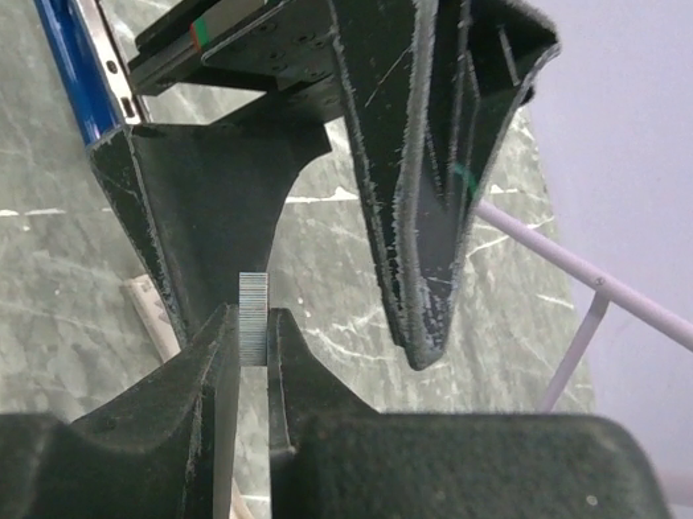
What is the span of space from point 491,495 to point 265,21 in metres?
0.118

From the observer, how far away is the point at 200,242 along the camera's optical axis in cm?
16.1

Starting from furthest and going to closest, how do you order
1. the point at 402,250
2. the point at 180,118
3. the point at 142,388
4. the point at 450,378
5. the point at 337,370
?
the point at 450,378 > the point at 337,370 > the point at 180,118 > the point at 402,250 > the point at 142,388

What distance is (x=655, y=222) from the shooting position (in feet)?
1.848

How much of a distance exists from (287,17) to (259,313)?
68mm

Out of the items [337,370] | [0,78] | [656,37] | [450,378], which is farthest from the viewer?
[656,37]

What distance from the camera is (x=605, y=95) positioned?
0.583 meters

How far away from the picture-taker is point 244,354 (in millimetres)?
129

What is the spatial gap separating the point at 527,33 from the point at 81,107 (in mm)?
240

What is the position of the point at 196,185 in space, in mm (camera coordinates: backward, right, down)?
(-164, -44, -22)

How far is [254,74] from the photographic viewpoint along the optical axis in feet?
0.540

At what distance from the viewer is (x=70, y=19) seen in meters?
0.297

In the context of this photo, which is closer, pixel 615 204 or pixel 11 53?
pixel 11 53

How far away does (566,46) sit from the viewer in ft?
1.979

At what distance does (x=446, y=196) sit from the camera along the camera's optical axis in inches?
5.24

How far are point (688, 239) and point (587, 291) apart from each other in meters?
0.099

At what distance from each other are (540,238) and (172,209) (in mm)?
335

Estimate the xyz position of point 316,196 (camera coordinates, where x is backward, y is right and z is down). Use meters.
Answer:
(-0.414, -0.023, -0.046)

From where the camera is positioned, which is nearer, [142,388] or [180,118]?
[142,388]

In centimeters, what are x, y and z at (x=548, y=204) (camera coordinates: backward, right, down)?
(-62.1, 20.5, -5.8)

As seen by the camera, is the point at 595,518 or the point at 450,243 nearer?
the point at 595,518

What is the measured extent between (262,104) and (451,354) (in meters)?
0.336

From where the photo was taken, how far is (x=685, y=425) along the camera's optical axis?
0.563 m
